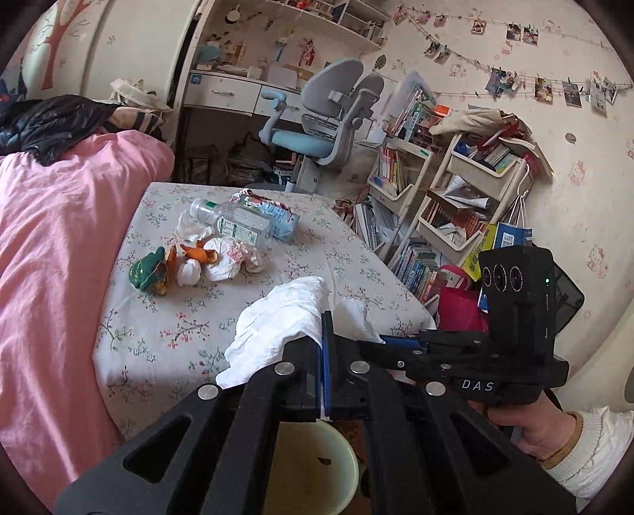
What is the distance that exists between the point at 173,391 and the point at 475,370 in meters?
0.269

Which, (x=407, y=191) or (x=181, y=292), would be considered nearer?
(x=181, y=292)

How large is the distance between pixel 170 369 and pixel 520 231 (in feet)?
2.762

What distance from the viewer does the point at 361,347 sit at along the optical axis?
164 mm

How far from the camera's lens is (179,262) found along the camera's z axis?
1.034 feet

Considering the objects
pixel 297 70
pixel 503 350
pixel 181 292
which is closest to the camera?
pixel 503 350

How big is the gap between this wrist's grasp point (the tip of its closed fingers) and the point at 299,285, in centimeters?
3.0

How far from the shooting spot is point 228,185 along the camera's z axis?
1.600m

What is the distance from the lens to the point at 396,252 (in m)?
1.102

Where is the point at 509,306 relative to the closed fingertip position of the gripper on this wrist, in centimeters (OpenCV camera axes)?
(14.2, 0.1, 0.5)

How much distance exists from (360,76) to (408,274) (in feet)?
3.104

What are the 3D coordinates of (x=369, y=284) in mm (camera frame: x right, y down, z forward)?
(97, 49, 436)

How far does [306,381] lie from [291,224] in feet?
1.271

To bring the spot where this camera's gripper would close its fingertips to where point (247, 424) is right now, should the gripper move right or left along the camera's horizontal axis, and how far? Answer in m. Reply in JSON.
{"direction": "left", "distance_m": 0.018}

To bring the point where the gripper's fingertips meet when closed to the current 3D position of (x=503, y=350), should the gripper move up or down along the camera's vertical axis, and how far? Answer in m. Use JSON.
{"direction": "down", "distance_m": 0.037}

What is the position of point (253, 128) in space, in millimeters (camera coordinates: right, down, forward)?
(-485, -1002, 1673)

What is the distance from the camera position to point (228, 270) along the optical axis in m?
0.318

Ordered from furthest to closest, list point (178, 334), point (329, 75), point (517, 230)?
point (329, 75)
point (517, 230)
point (178, 334)

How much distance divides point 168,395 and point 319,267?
32.1 cm

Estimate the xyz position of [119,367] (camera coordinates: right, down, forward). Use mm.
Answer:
(-197, 110, 167)

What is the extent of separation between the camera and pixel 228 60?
3.842 ft

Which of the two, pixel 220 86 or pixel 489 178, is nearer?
pixel 489 178

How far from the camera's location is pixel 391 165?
43.61 inches

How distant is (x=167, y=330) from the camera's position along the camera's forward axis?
229mm

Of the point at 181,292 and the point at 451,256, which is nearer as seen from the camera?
the point at 181,292

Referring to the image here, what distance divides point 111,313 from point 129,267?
8.7 centimetres

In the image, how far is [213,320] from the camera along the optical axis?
27.0cm
